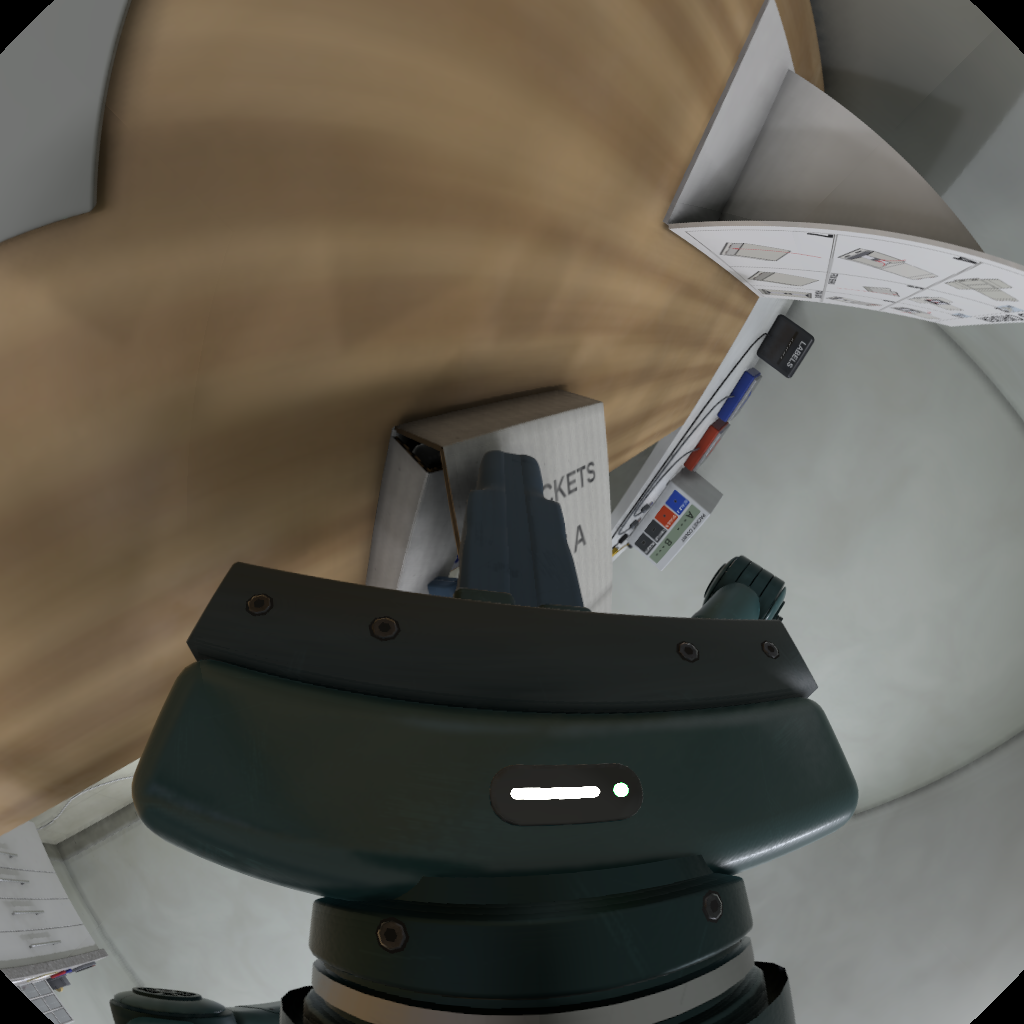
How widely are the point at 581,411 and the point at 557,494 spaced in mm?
46

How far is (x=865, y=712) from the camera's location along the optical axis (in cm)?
107.2

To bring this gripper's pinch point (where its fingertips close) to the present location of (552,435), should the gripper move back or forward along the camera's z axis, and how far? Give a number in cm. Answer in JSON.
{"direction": "forward", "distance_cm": 3.6}

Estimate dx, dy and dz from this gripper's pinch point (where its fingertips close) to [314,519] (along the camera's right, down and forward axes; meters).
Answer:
(-0.077, 0.016, 0.001)

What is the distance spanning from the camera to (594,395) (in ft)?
0.93

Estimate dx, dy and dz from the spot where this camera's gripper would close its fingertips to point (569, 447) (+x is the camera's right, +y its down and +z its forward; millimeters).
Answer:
(30, -18, 48)

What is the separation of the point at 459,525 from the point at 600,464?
0.356 feet

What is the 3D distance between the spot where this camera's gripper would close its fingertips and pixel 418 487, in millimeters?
33

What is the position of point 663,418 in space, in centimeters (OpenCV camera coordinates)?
(19.9, -12.3, 50.9)

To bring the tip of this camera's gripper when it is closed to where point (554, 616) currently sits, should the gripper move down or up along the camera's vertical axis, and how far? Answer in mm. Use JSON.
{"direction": "down", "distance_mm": 30}

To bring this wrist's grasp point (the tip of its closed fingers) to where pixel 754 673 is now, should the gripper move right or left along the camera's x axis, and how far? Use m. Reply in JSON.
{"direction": "right", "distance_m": 0.046}

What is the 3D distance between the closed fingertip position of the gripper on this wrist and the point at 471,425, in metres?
0.03

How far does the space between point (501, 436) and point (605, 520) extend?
10.5 centimetres

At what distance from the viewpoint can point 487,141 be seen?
88 mm

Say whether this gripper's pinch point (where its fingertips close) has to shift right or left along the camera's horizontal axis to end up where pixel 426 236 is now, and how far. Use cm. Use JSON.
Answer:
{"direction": "left", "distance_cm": 2.4}

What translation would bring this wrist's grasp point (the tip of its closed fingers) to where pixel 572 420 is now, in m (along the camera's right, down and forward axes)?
(0.032, -0.032, 0.048)

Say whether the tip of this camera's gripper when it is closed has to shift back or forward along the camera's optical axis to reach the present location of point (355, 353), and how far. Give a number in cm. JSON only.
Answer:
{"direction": "back", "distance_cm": 3.5}

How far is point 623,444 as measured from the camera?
43.9 centimetres

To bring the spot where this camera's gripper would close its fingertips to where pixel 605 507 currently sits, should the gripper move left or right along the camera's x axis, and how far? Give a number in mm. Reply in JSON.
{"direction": "right", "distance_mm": 57}

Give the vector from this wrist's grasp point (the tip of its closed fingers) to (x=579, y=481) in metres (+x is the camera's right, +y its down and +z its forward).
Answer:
(0.037, -0.003, 0.059)
